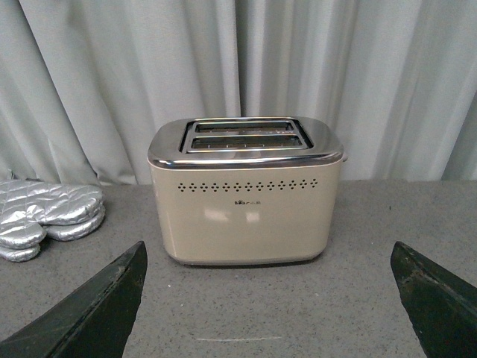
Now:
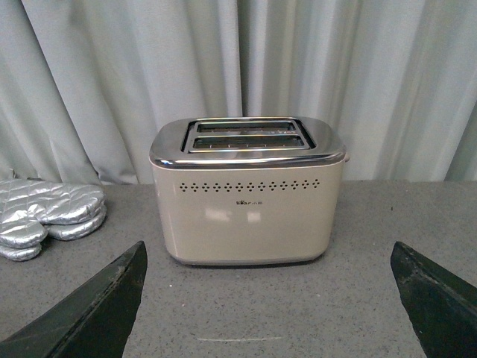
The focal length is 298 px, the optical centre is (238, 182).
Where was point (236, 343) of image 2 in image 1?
[235, 342]
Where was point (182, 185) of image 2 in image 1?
[181, 185]
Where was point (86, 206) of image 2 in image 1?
[85, 206]
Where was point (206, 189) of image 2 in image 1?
[204, 189]
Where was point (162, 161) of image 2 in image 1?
[160, 161]
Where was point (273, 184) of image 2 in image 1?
[271, 184]
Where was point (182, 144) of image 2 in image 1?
[180, 144]
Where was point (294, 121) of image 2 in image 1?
[292, 121]
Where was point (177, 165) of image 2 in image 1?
[175, 166]
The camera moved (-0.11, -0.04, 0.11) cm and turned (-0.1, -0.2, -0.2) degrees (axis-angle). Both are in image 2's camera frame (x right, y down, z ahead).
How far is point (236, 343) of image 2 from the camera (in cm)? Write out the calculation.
Match in image 1: (235, 342)
Lens distortion: small
With the camera's turn undone = (235, 342) rotated by (0.1, 0.2, 0.2) degrees = (235, 341)
Parallax in y = 341 - 343 = -2 px, too small to triangulate
Estimated depth ≈ 34.1 cm
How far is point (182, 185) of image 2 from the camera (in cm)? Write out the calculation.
Match in image 1: (181, 185)
Lens distortion: small
With the camera's turn undone = (181, 185) rotated by (0.1, 0.2, 0.2) degrees = (182, 184)
Parallax in y = 184 - 185 = -1 px, too small to triangulate
Estimated depth ≈ 35.6 cm
